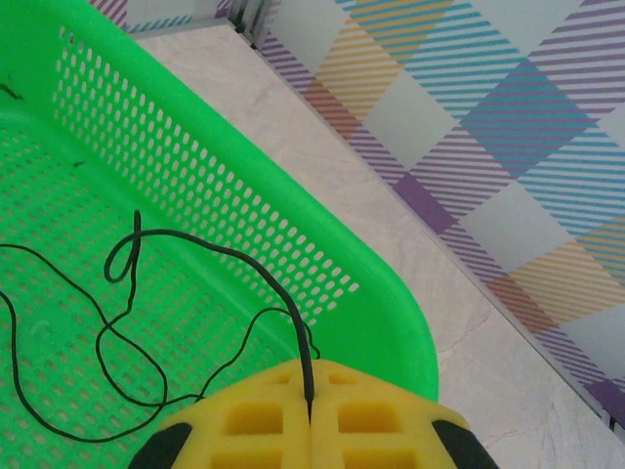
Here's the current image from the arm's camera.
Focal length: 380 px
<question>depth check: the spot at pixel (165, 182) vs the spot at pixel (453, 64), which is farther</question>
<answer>The spot at pixel (453, 64).</answer>
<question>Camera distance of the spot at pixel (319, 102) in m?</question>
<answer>0.516 m.</answer>
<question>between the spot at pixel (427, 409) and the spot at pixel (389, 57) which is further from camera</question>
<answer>The spot at pixel (389, 57).</answer>
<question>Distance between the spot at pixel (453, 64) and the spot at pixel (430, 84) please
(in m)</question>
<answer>0.031 m.</answer>
